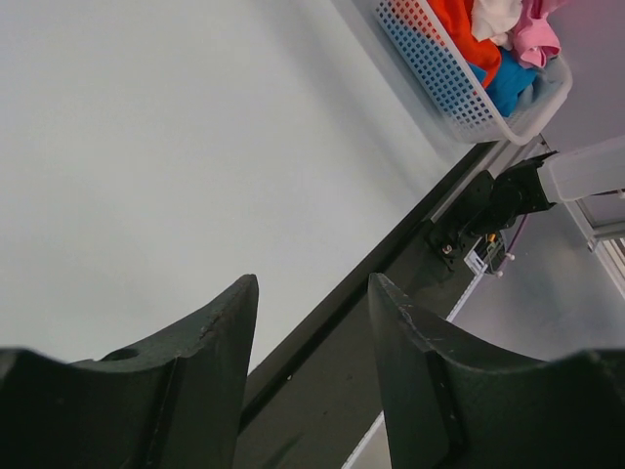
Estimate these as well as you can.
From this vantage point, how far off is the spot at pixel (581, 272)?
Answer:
74.0 cm
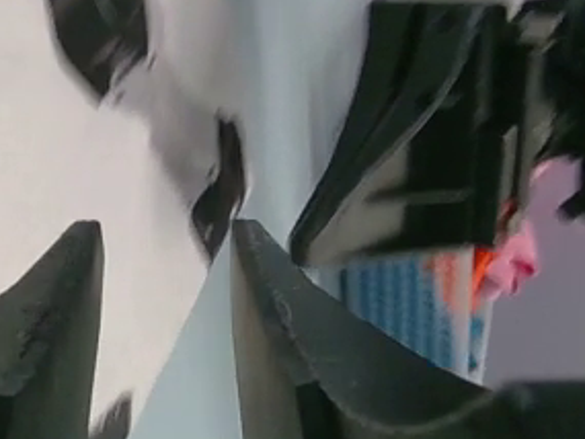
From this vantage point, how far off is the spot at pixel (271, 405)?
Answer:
8.5 cm
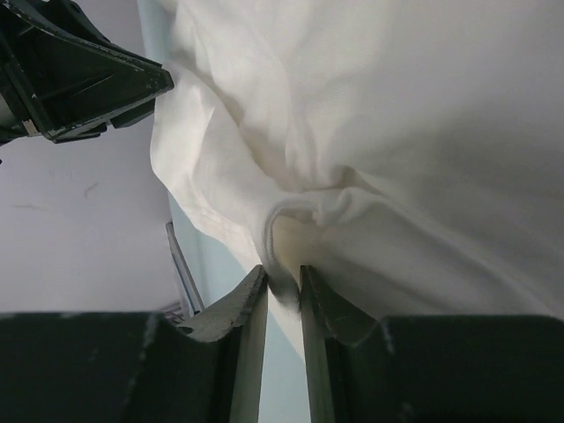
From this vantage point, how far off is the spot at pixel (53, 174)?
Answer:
55.1 cm
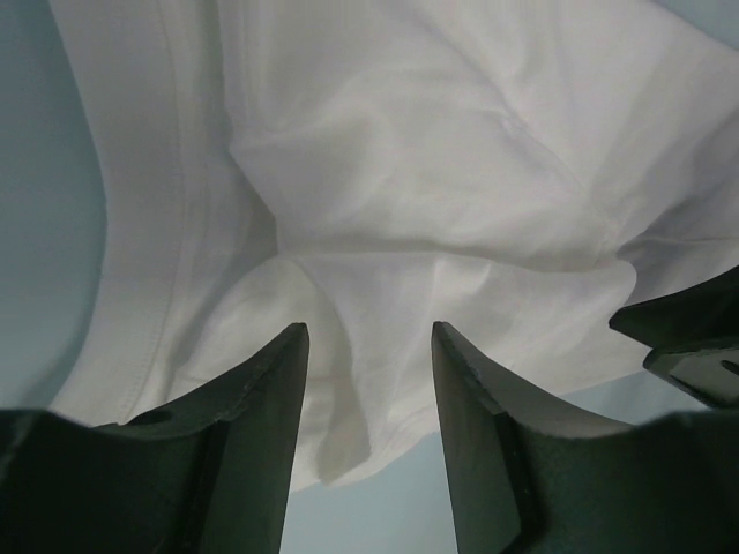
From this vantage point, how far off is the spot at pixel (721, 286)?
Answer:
24.9 cm
